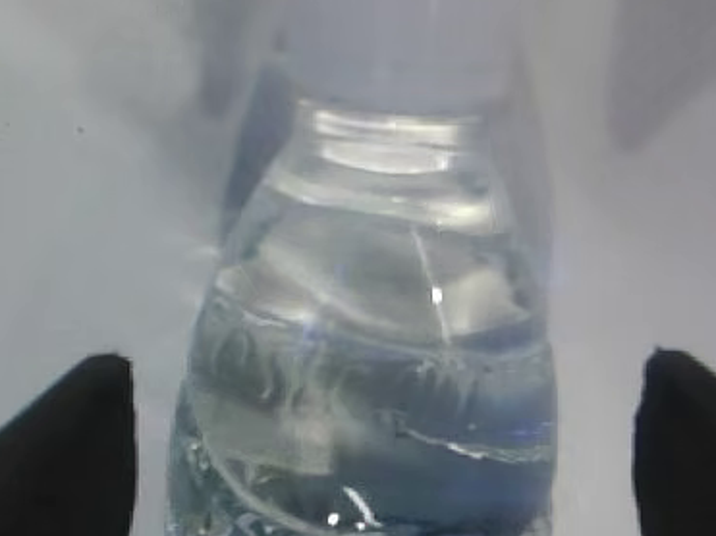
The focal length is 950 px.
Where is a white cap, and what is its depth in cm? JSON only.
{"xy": [413, 37], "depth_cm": 12.8}
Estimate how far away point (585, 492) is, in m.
0.182
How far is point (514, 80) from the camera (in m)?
0.160
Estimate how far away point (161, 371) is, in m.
0.185
